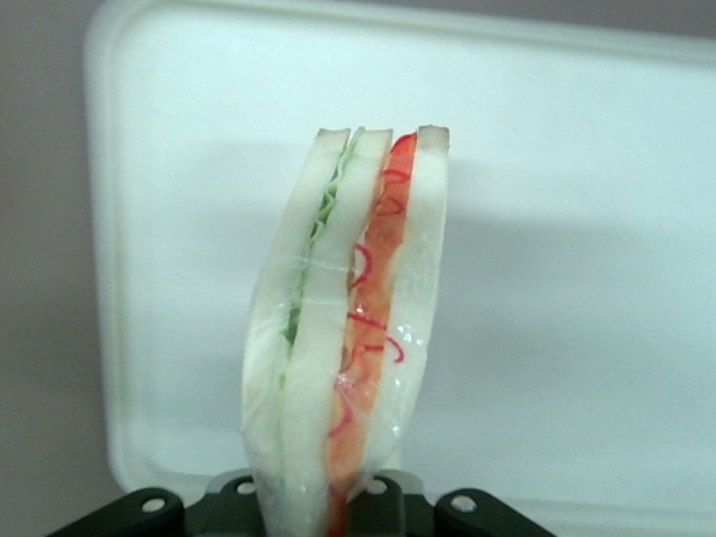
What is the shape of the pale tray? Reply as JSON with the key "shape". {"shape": "rectangle with rounded corners"}
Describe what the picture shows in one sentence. A black gripper holds a plastic-wrapped sandwich with green and orange-red fillings over a pale tray on a grey surface.
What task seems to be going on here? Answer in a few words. Picking or placing a wrapped sandwich
Does the pale tray at [605, 287] or the sandwich at [343, 353] sit farther from the camera? The pale tray
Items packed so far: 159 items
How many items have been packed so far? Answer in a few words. 159 items
is the spot at [334, 265] closer than 8.5 cm to the camera No
